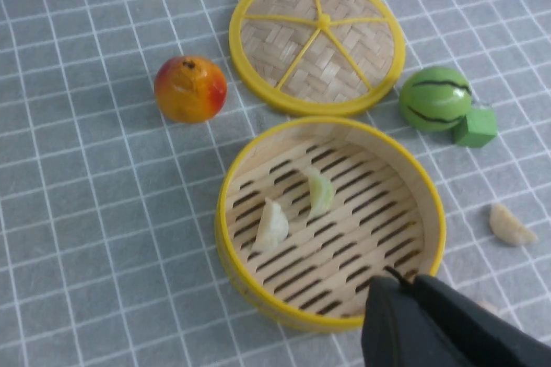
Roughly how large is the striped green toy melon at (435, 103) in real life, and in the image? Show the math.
Physical size ≈ 7.3 cm
Endpoints: (435, 67), (435, 131)
Apparent size = 131 - 67 = 64 px
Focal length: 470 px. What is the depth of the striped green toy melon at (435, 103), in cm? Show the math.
Depth = focal length × physical size / apparent size = 470 × 7.3 / 64 = 53.6 cm
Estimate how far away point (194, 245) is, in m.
0.508
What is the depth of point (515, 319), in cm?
50.7
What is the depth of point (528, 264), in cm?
53.3
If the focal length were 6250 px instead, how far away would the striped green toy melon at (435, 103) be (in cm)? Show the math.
Depth = focal length × physical size / apparent size = 6250 × 7.3 / 64 = 712.9 cm
